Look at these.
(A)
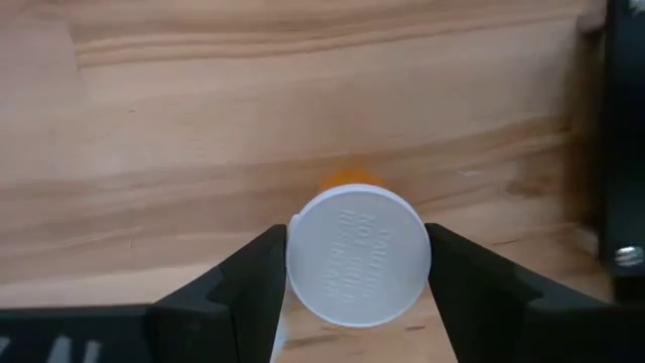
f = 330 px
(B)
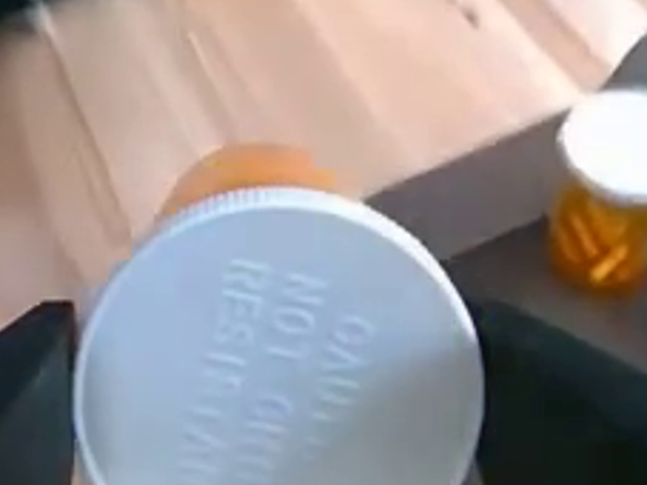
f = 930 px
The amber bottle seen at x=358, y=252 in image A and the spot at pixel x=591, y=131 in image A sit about 0.142m from each other.
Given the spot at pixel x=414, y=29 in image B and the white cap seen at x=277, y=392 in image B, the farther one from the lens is the spot at pixel x=414, y=29 in image B.
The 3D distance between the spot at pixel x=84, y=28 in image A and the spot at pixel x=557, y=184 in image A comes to 0.241m.
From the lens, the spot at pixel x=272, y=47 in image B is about 0.459m away.
